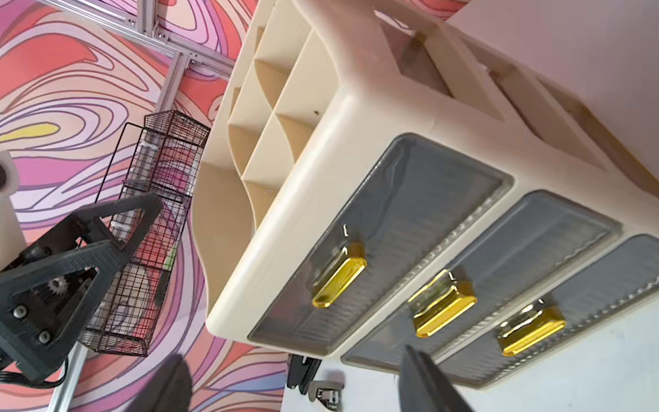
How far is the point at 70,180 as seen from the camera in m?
0.665

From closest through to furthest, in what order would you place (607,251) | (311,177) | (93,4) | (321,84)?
(311,177) < (321,84) < (607,251) < (93,4)

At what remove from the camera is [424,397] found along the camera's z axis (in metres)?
0.080

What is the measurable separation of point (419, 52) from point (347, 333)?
0.183 m

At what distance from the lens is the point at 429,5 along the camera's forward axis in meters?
0.575

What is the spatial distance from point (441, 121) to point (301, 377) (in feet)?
1.908

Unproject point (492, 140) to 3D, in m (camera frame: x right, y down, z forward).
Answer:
(0.068, -0.027, 0.165)

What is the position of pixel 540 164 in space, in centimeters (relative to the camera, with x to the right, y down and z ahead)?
(9.3, -1.8, 17.6)

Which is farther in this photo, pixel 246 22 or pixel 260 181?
pixel 246 22

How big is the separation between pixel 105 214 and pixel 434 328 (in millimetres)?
284

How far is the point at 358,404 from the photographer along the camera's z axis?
0.531m

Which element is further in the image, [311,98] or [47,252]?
[47,252]

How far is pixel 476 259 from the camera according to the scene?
22.2cm

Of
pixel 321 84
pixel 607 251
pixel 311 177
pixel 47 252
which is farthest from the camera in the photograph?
pixel 47 252

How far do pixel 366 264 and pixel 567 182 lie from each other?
0.331 feet

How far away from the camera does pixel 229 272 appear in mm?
293

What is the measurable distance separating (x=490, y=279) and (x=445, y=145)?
0.357ft

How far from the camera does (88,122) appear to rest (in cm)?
68.4

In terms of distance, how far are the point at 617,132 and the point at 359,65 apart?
0.905 feet

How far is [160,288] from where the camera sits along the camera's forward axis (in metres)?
0.602

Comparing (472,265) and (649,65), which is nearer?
(472,265)

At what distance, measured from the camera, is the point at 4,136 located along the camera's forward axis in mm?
625

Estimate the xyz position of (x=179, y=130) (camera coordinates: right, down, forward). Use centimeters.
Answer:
(-29.6, -13.9, 70.9)
